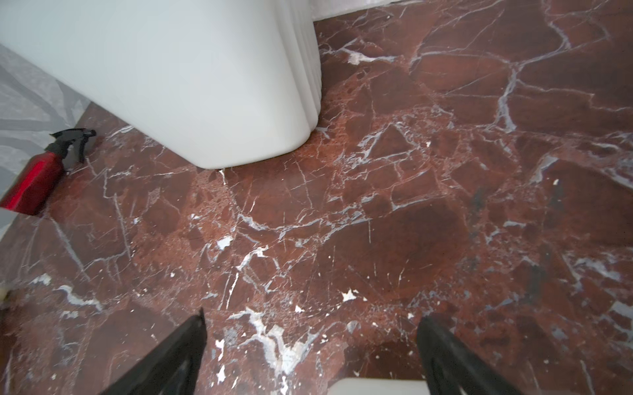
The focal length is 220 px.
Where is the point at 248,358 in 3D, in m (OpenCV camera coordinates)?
(-0.057, 0.142, 0.211)

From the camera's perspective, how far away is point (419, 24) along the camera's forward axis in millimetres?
300

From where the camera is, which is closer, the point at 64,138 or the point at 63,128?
the point at 64,138

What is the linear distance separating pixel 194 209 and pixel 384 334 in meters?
0.267

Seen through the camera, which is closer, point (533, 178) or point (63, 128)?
point (533, 178)

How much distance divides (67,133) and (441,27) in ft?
2.315

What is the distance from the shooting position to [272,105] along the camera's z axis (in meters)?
0.206

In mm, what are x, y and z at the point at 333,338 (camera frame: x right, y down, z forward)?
(22, 114, 194)

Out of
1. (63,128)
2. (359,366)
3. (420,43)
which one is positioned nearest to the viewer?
(359,366)

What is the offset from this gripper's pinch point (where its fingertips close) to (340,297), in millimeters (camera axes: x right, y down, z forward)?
(30, 35, 111)

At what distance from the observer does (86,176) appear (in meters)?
0.434

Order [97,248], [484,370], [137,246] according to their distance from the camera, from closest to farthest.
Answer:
[484,370], [137,246], [97,248]

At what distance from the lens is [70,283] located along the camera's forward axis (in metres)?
0.332

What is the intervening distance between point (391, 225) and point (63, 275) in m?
0.485

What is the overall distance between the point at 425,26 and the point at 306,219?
0.288m

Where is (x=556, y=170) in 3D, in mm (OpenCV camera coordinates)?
(210, -23, 188)

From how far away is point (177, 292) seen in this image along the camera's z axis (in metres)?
0.264

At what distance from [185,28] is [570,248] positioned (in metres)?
0.307

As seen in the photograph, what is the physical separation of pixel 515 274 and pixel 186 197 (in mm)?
369

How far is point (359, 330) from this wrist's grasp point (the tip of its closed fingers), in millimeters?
120

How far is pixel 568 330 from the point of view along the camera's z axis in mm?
151

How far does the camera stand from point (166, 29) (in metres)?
0.139

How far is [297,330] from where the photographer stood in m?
0.206

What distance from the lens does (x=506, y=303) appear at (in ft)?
0.546

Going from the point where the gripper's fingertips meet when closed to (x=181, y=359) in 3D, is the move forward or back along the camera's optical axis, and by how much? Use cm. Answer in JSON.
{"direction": "back", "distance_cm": 1.7}

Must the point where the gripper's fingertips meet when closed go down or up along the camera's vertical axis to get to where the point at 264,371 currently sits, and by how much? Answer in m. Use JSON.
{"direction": "down", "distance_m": 0.097}

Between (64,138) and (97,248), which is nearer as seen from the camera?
(97,248)
